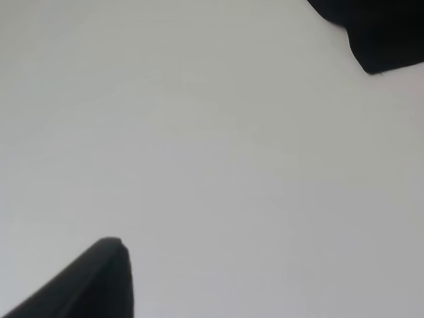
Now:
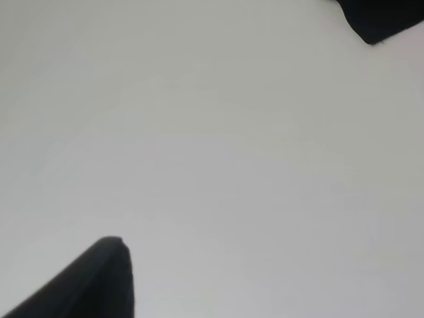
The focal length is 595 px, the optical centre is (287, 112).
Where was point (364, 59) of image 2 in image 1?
[362, 87]
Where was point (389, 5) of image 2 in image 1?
[393, 42]
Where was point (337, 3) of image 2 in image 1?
[346, 32]
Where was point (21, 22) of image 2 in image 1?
out of view
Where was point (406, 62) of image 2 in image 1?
[402, 97]
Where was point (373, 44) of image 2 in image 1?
[372, 75]
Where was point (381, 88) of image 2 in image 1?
[374, 116]
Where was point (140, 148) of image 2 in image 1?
[128, 130]
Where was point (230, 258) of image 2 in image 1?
[198, 250]
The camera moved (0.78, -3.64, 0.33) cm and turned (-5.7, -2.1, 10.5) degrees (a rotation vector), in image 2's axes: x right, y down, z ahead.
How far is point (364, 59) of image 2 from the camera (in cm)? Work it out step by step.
Same point in image 1: (362, 87)
Lens distortion: small
With the camera's turn undone = (362, 87) rotated by (5.7, 2.1, -10.5) degrees = (374, 12)
Disparity in y = 12 - 59 = -47 px
Pixels from centre = 12 - 112 = -100 px
Depth = (focal length · move down - pixels from centre · move ahead) / disparity = (595 · (-3.64) - (-100) · 0.33) / (-47) = (-2165.8 - (-33)) / (-47) = -2132.8 / (-47) = 45.4 cm
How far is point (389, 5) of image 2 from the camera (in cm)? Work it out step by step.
Same point in image 1: (393, 42)
Lens distortion: small
With the camera's turn undone = (393, 42) rotated by (5.7, 2.1, -10.5) degrees = (397, -40)
Disparity in y = -40 - 5 = -45 px
Pixels from centre = -40 - 112 = -152 px
Depth = (focal length · move down - pixels from centre · move ahead) / disparity = (595 · (-3.64) - (-152) · 0.33) / (-45) = (-2165.8 - (-50.16)) / (-45) = -2115.64 / (-45) = 47.0 cm
